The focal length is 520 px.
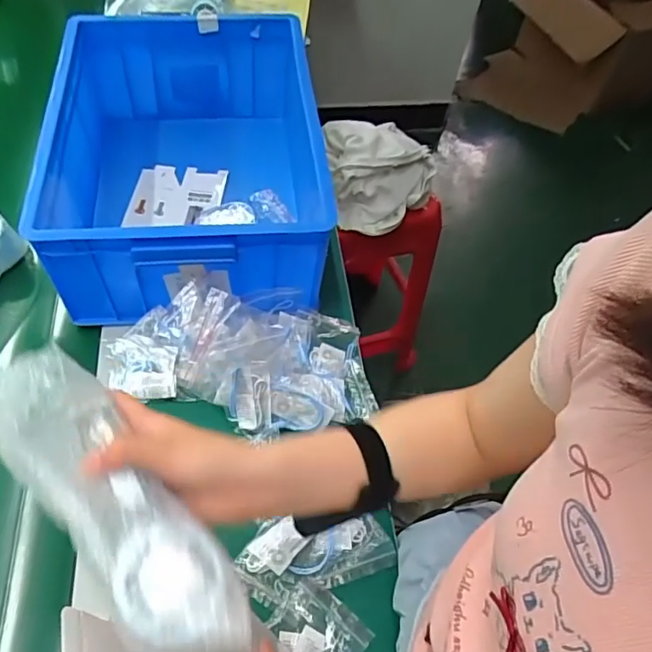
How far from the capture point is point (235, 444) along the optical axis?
31.7 centimetres

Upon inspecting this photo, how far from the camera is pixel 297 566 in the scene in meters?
0.515

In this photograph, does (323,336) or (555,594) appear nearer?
(555,594)

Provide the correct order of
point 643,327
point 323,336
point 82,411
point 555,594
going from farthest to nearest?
point 323,336
point 82,411
point 555,594
point 643,327

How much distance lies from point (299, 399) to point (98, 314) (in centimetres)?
29.5

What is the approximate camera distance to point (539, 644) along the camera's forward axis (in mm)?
224

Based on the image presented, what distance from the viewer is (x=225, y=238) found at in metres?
0.584

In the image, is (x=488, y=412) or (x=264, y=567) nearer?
(x=488, y=412)

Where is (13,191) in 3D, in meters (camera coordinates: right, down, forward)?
(-0.822, -0.346, 1.355)

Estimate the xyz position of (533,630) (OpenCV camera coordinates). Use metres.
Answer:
(0.092, 0.137, 0.229)

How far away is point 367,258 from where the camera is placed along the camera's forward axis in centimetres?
118.2

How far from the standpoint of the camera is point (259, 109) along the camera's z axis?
959 millimetres

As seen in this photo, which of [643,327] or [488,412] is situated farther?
[488,412]

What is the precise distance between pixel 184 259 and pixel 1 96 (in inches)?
39.37

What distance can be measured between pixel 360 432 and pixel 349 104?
1.906 metres

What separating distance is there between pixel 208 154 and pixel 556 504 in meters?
0.934

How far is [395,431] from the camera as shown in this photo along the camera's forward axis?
382 millimetres

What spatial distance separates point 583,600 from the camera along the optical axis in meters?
0.213

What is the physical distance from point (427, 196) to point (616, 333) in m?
0.974

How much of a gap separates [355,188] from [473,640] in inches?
35.64

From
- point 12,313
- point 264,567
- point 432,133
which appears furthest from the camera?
point 432,133

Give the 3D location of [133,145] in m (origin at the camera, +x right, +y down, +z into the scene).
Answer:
(-0.352, -0.319, 0.966)

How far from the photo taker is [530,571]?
0.240m
